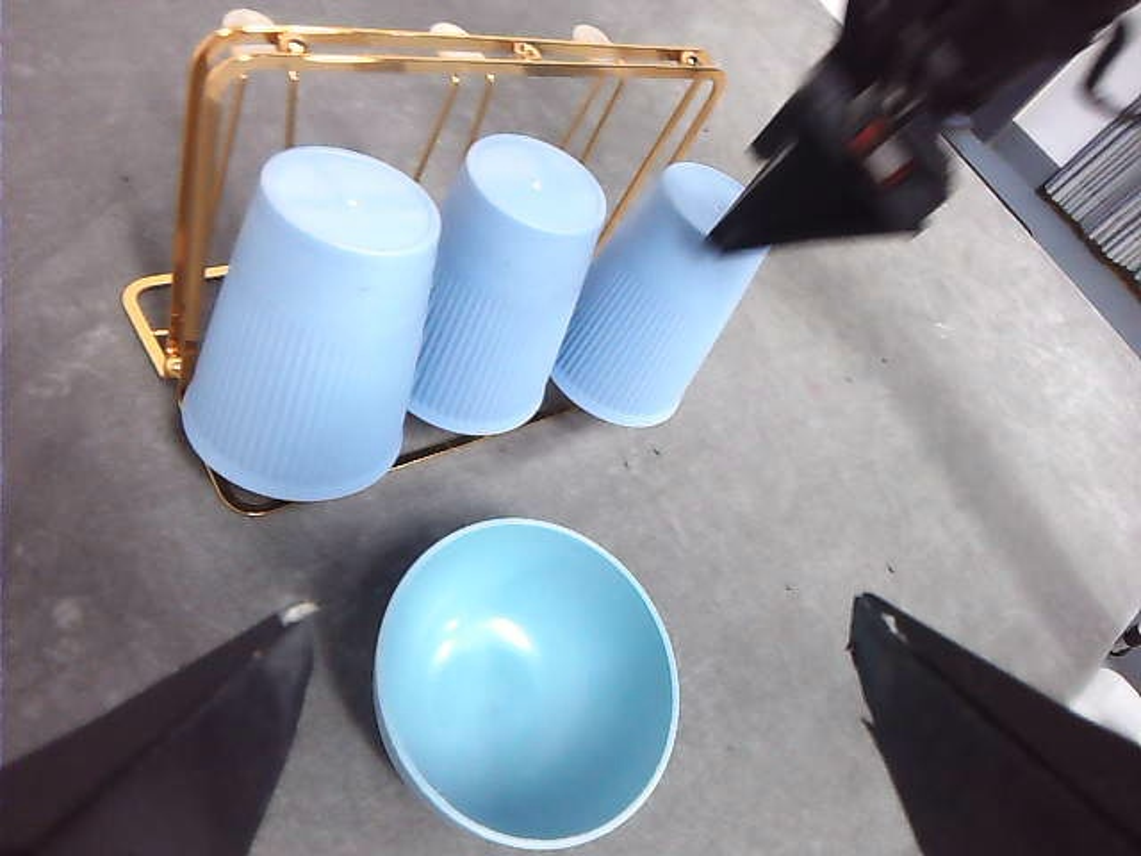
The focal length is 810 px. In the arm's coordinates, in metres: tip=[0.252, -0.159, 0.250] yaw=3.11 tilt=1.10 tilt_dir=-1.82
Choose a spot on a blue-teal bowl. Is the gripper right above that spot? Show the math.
Blue-teal bowl: pixel (525, 687)
Where the gripper would land: below the picture
Error right in the picture ≈ 0.058 m
Error up in the picture ≈ 0.081 m
Picture right, in the arm's axes = (cos(yaw), sin(yaw)) = (cos(3.11), sin(3.11)) = (-1.000, 0.032)
Picture up, in the arm's axes = (-sin(yaw), cos(yaw)) = (-0.032, -1.000)
Move = error right * picture right + error up * picture up = 0.058 * (-1.000, 0.032) + 0.081 * (-0.032, -1.000) = (-0.061, -0.079) m
New position = tip + move = (0.252, -0.159) + (-0.061, -0.079) = (0.191, -0.238) m
Length of the move = sqrt((-0.061)^2 + (-0.079)^2) = 0.100 m
Lined up (within 0.02 m)? 0.100 >= 0.02, so no
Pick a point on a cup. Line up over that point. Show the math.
Cup: pixel (295, 402)
Where the gripper would land: below the picture
Error right in the picture ≈ -0.057 m
Error up in the picture ≈ 0.131 m
Picture right, in the arm's axes = (cos(yaw), sin(yaw)) = (cos(3.11), sin(3.11)) = (-1.000, 0.032)
Picture up, in the arm's axes = (-sin(yaw), cos(yaw)) = (-0.032, -1.000)
Move = error right * picture right + error up * picture up = -0.057 * (-1.000, 0.032) + 0.131 * (-0.032, -1.000) = (0.053, -0.133) m
New position = tip + move = (0.252, -0.159) + (0.053, -0.133) = (0.305, -0.292) m
Length of the move = sqrt(0.053^2 + (-0.133)^2) = 0.143 m
Lined up to begin with (within 0.02 m)? 0.143 >= 0.02, so no
